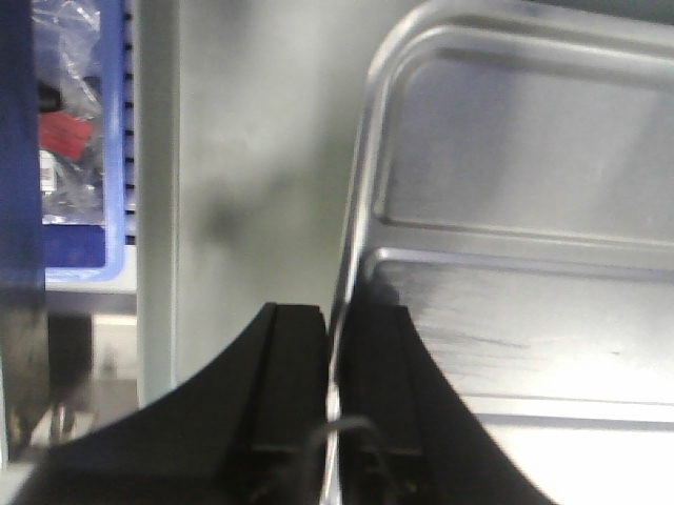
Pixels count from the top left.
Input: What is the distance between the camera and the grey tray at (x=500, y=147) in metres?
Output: Roughly 0.122 m from the viewpoint.
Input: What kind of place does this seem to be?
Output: It looks like a work area with grey trays and a blue bin set close together.
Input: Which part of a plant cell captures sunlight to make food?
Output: The chloroplast
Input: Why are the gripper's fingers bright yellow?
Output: They aren't yellow; the gripper's fingers are black.
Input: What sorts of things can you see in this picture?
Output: Grey trays, a blue bin, clear plastic packaging, black gripper fingers
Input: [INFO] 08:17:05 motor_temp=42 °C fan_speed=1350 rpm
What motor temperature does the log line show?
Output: The log line shows a motor temperature of 42 °C.
